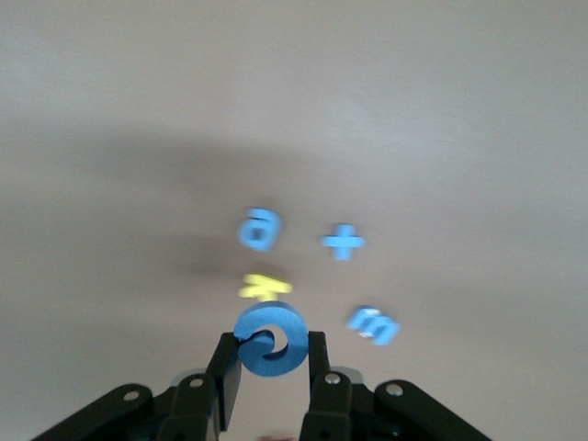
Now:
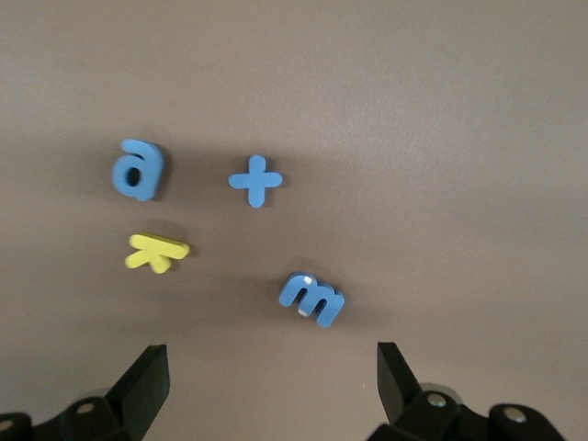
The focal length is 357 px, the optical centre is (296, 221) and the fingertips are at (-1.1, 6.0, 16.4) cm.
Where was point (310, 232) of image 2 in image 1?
[377, 279]
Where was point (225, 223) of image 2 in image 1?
[317, 269]
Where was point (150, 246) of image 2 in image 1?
[263, 283]
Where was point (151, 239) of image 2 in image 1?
[264, 278]
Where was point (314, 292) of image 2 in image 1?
[378, 320]
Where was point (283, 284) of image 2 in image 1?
[354, 313]
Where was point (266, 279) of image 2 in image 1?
[342, 309]
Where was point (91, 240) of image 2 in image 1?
[217, 275]
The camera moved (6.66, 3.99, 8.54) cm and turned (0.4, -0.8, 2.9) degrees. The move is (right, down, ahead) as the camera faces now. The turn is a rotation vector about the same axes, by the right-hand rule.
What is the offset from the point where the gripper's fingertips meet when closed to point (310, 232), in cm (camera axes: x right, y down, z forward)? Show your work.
Same point in image 1: (377, 279)
Lens distortion: small
Corrected for the turn = (377, 279) rotated by (-0.4, 0.8, -2.9) degrees = (385, 277)
Shift in x = 385 - 310 = 75 px
Pixels from centre = 385 - 296 = 89 px
Depth = (focal length * move right - pixels from centre * move ahead) / shift = (357 * 6.66 - 89 * 8.54) / 75 = (2377.62 - 760.06) / 75 = 1617.56 / 75 = 21.6 cm
Right of the camera = (x - centre x) * depth / focal length = (310 - 296) * 21.6 / 357 = 0.8 cm
Down from the camera = (y - centre y) * depth / focal length = (232 - 221) * 21.6 / 357 = 0.7 cm
Offset = (right, down, depth) - fingertips = (0.8, 0.7, 21.6) - (-1.1, 6.0, 16.4) = (1.9, -5.3, 5.2) cm
Would closing now pinch that exact spot? no
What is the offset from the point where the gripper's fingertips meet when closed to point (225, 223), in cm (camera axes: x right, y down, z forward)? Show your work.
Same point in image 1: (317, 269)
Lens distortion: small
Corrected for the turn = (317, 269) rotated by (-0.4, 0.8, -2.9) degrees = (324, 270)
Shift in x = 324 - 225 = 99 px
Pixels from centre = 324 - 296 = 28 px
Depth = (focal length * move right - pixels from centre * move ahead) / shift = (357 * 6.66 - 28 * 8.54) / 99 = (2377.62 - 239.12) / 99 = 2138.5 / 99 = 21.6 cm
Right of the camera = (x - centre x) * depth / focal length = (225 - 296) * 21.6 / 357 = -4.3 cm
Down from the camera = (y - centre y) * depth / focal length = (223 - 221) * 21.6 / 357 = 0.1 cm
Offset = (right, down, depth) - fingertips = (-4.3, 0.1, 21.6) - (-1.1, 6.0, 16.4) = (-3.2, -5.9, 5.2) cm
Would closing now pinch that exact spot? no
